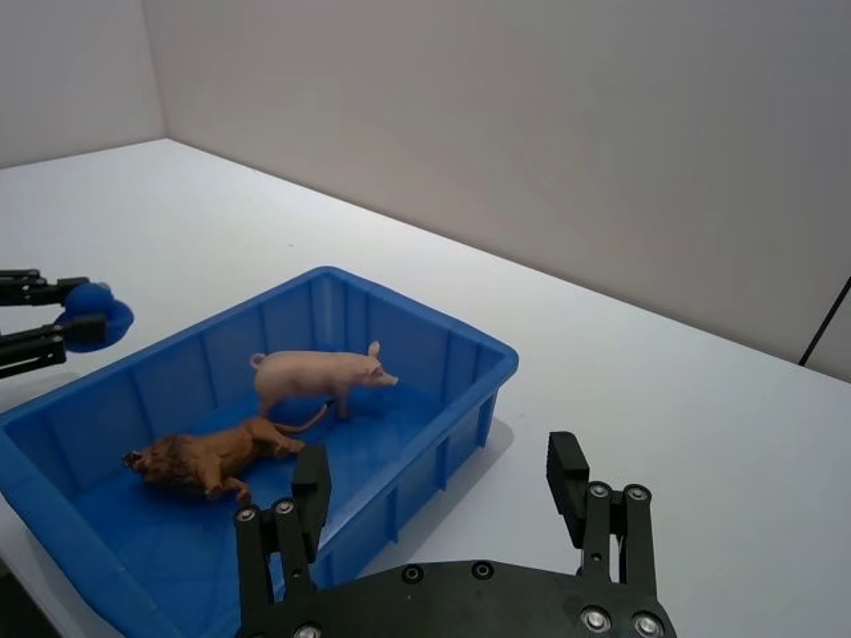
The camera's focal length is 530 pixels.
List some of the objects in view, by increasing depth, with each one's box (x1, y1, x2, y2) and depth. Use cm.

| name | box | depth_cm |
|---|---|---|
| blue plastic bin | [0, 267, 519, 638] | 27.2 |
| brown lion figurine | [122, 401, 332, 504] | 29.3 |
| pink pig figurine | [250, 342, 398, 419] | 33.8 |

